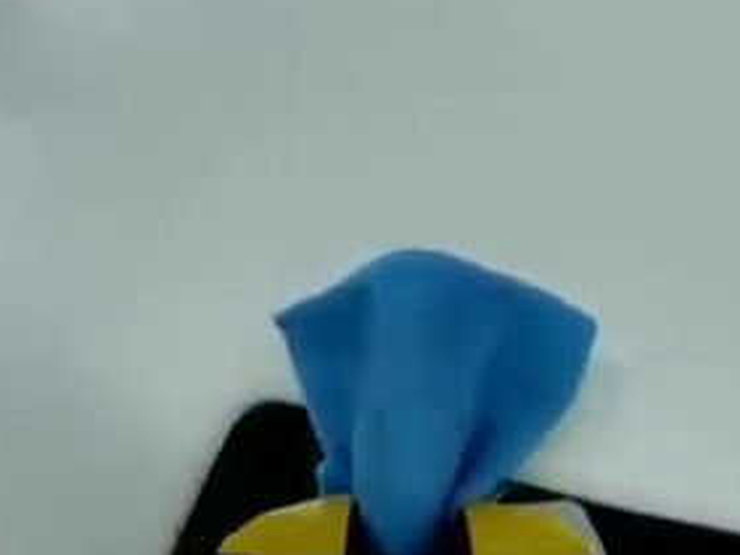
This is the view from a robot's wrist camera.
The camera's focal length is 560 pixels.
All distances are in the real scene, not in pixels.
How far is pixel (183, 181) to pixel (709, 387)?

Around 198mm.

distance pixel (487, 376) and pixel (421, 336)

Around 16mm.

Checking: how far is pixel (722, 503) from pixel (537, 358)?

Around 69mm.

